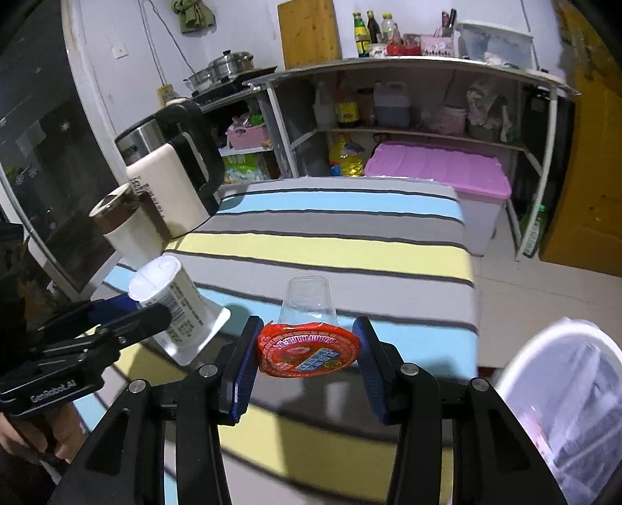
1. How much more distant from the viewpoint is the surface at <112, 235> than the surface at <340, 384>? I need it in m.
roughly 0.118 metres
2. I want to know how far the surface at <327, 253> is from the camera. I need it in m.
roughly 0.283 metres
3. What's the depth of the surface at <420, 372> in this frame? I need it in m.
roughly 0.072 metres
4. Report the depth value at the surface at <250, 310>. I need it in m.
roughly 0.246 metres
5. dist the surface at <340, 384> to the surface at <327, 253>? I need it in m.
roughly 0.150 metres
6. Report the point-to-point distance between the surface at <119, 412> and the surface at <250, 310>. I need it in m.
roughly 0.201 metres
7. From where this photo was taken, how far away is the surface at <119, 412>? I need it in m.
roughly 0.045 metres
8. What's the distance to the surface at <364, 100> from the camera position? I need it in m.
roughly 0.953 metres
